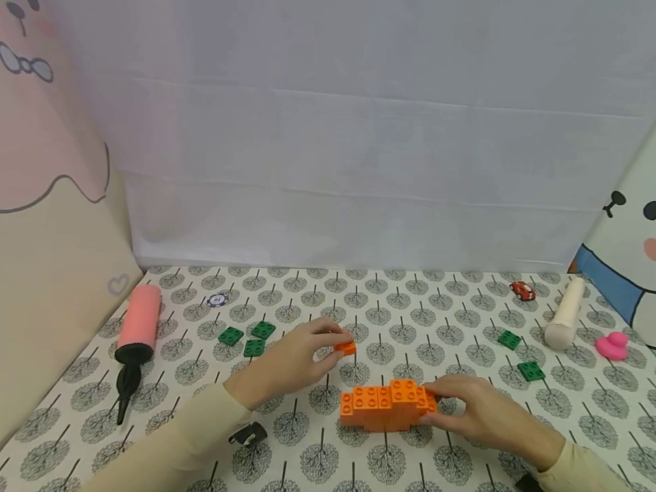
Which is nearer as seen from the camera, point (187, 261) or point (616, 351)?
point (616, 351)

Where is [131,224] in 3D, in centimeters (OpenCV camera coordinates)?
(-41.9, -5.0, 74.8)

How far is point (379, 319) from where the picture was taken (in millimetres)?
623

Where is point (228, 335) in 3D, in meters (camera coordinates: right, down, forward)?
(-0.173, 0.176, 0.598)

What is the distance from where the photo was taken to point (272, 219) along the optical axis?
68.7cm

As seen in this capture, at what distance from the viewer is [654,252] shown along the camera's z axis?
0.53 meters

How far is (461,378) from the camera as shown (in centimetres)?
40.9

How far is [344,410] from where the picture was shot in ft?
1.39

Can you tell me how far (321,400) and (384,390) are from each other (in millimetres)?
125

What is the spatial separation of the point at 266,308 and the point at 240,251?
0.17 metres

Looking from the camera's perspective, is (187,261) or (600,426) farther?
(187,261)

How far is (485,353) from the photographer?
0.55m

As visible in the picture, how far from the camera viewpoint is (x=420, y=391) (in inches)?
16.50

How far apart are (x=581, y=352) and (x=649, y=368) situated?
103mm

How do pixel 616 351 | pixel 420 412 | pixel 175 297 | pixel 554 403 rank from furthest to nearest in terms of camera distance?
pixel 175 297 > pixel 616 351 > pixel 554 403 > pixel 420 412

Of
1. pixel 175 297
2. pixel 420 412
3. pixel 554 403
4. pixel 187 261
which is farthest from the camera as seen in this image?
pixel 187 261

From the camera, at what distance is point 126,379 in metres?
0.51

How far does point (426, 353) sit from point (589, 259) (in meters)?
0.47

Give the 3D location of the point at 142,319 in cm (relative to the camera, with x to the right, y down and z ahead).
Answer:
(-31.9, 14.2, 59.9)

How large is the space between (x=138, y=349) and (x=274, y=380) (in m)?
0.28

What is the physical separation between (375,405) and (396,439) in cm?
9.0

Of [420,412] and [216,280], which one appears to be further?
[216,280]

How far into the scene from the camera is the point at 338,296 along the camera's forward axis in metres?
0.68
